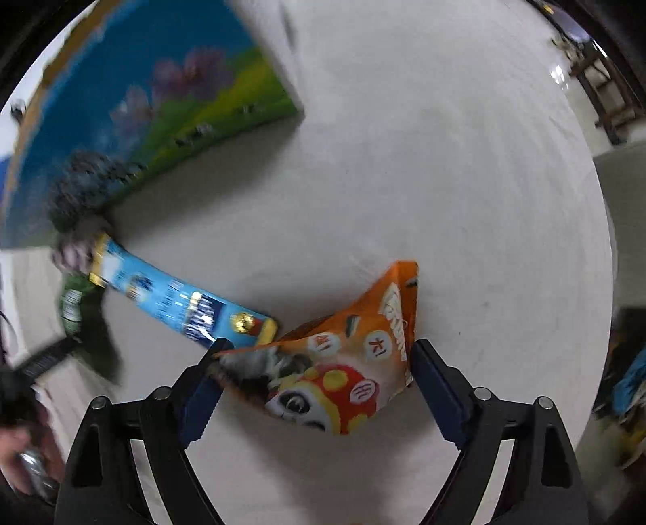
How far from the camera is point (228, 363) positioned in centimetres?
7.8

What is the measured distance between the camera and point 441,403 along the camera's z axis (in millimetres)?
72

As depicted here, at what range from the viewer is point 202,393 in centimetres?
7.5

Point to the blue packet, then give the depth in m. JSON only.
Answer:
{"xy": [174, 294], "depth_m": 0.121}

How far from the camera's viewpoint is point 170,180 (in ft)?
0.41

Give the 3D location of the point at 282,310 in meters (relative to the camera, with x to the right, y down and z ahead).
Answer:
(-0.019, 0.018, 0.118)

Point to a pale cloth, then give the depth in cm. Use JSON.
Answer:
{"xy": [444, 181], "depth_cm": 10.1}

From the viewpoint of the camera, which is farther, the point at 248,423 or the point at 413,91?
the point at 248,423

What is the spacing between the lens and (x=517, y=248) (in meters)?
0.10

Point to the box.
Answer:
[133,113]

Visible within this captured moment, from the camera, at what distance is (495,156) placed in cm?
9.4

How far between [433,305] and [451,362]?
3.2 centimetres

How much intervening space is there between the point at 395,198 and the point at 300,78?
86mm

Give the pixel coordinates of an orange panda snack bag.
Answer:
[343,363]

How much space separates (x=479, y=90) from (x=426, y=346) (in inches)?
5.54

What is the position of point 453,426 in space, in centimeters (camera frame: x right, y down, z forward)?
(4.3, 5.0, 6.2)

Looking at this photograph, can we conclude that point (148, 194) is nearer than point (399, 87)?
No

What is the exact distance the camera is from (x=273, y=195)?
115mm

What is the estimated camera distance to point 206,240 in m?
0.12

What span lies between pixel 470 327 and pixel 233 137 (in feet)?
0.52
